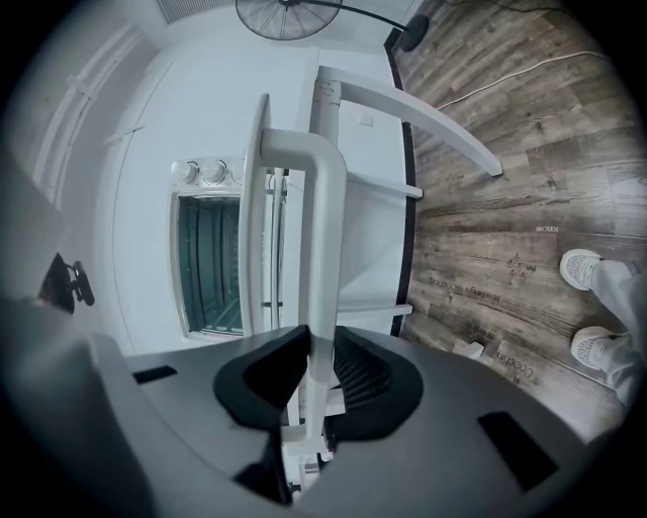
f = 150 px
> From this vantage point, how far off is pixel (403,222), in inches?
35
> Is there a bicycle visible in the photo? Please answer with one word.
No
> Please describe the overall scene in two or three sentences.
The photo is a sideways, wide-angle view of an indoor room with white walls and a wood-look floor. Black gripper fingers in the foreground are positioned around a white bar, and behind it is a white appliance with knobs and a glass front. A fan is visible at the top, and a person's light-coloured shoes and trousers appear on the right.
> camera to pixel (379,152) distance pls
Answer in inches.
31
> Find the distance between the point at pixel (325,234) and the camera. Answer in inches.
3
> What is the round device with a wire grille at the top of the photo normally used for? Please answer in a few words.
Circulating air to cool a room.
